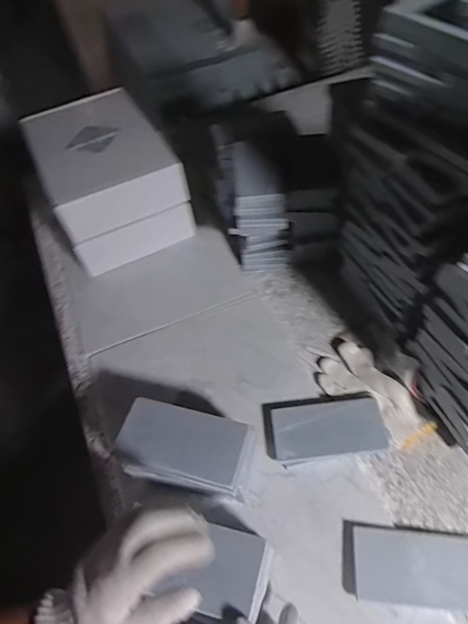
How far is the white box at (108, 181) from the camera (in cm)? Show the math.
Endpoints: (80, 99), (144, 257)
True size: about 34.9 cm
Apparent size = sqrt((144 - 80)^2 + (257 - 99)^2) = 170 px
Focal length: about 430 px
Depth = focal length * true size / apparent size = 430 * 34.9 / 170 = 88.3 cm
